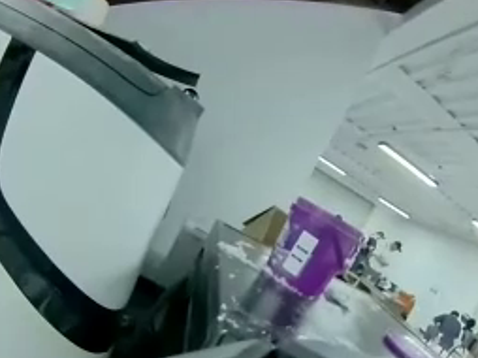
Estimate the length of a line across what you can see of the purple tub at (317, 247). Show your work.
Physical size ≈ 14.3 cm
Opposite edges: (282, 236), (346, 268)
Size in pixels = √((346 - 282)² + (268 - 236)²) = 72 px
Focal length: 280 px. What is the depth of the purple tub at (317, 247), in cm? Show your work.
Distance = focal length · physical size / size in pixels = 280 · 14.3 / 72 = 55.6 cm
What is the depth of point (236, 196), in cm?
171.6
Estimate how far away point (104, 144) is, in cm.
33.8
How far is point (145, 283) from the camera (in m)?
1.628
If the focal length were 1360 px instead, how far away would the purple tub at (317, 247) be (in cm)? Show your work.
Distance = focal length · physical size / size in pixels = 1360 · 14.3 / 72 = 270.1 cm
